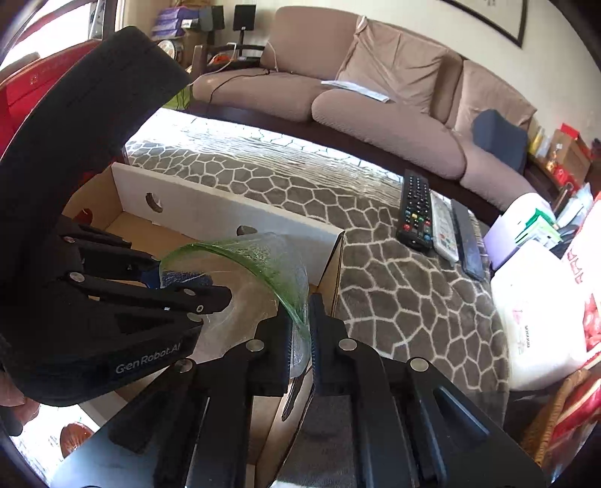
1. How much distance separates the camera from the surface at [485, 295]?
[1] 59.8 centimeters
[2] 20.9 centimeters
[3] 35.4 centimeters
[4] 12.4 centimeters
2
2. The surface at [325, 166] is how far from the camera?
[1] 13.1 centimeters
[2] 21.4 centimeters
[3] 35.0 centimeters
3
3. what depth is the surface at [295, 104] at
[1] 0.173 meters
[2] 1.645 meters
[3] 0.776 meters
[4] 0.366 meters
3
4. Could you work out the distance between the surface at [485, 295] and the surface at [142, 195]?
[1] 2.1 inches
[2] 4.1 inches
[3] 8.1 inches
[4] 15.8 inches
4
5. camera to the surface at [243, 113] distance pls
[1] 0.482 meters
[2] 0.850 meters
2
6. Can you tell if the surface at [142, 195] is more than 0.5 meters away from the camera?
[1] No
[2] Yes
1
